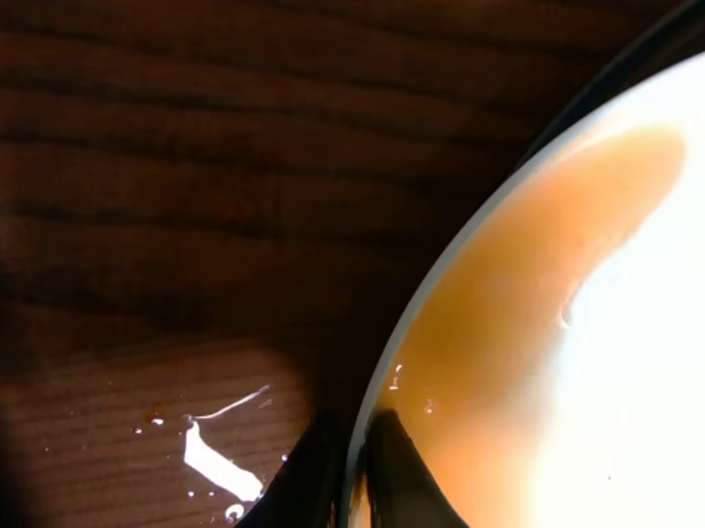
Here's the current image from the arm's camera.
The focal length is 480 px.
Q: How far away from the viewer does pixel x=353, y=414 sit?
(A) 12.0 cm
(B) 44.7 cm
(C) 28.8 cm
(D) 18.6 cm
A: A
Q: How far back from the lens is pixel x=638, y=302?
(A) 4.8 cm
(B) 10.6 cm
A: B
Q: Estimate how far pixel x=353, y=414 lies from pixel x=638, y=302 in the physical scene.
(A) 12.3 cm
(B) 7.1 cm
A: B
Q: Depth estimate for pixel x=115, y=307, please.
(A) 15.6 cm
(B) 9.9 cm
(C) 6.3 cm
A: B
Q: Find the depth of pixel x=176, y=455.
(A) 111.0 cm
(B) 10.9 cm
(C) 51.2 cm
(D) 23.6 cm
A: B
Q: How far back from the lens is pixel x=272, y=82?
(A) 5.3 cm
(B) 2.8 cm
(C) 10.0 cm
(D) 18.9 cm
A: C
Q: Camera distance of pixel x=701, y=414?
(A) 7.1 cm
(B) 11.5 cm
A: B
